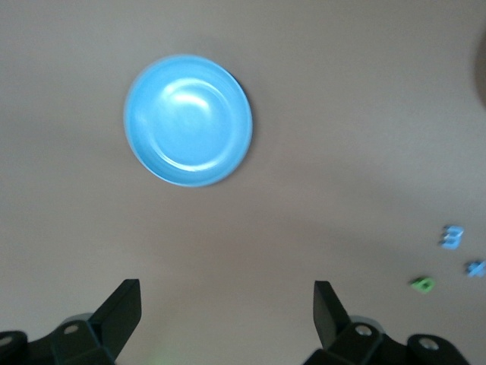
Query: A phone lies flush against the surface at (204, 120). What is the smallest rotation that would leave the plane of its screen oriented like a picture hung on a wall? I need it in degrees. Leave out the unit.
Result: 90
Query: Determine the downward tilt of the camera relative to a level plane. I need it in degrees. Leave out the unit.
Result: 77
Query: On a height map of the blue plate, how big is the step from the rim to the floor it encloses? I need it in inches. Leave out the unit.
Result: 0.9
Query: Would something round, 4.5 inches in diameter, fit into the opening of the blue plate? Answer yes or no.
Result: Yes.
